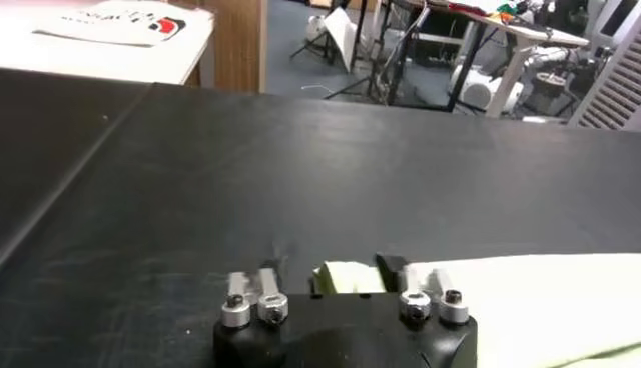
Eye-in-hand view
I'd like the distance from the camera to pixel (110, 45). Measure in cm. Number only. 57.9
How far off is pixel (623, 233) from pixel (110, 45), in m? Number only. 0.799
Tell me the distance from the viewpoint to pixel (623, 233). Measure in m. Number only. 0.360
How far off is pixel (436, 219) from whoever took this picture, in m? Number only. 0.330
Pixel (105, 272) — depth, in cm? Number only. 22.9
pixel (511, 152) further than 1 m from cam no
